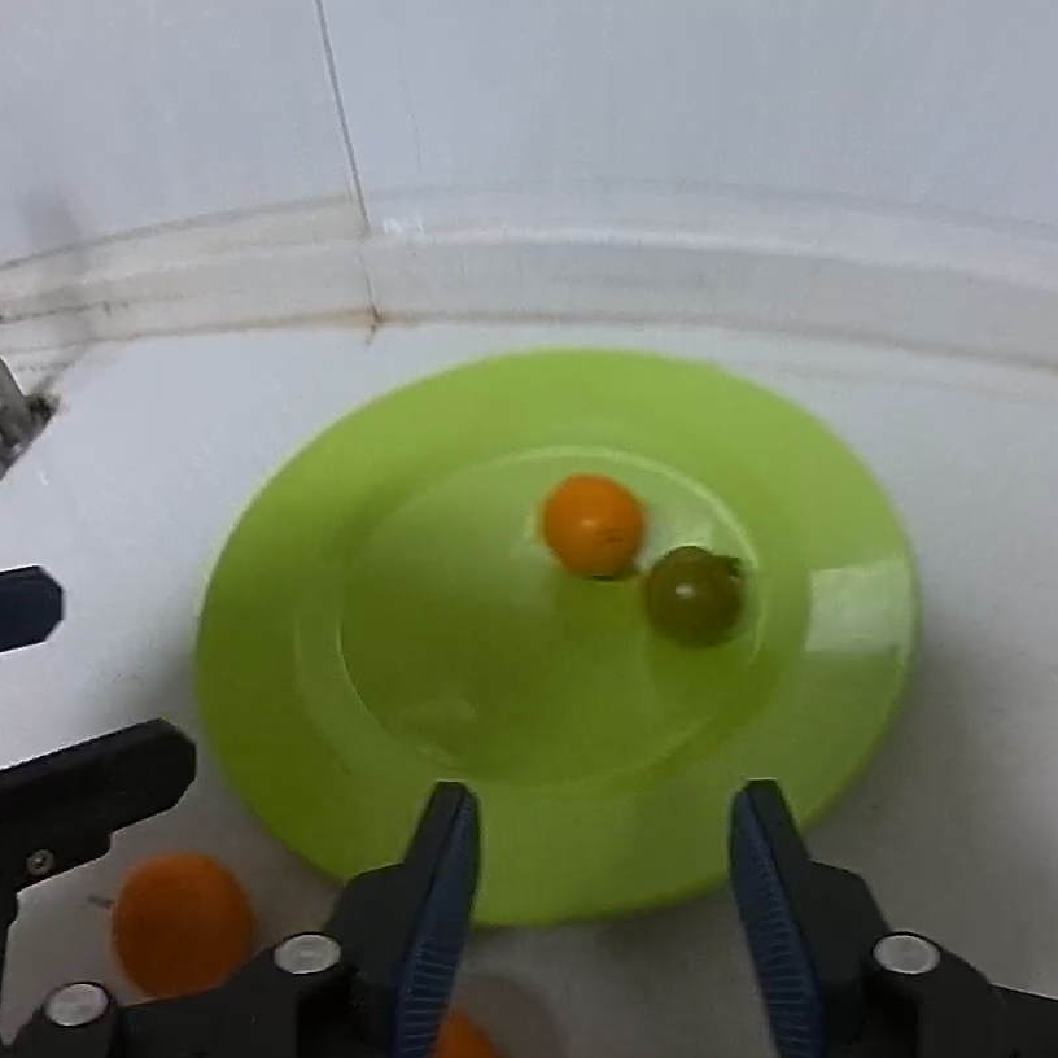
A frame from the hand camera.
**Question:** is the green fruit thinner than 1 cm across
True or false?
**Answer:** False

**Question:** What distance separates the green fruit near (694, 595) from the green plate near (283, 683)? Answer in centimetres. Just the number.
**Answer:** 12.1

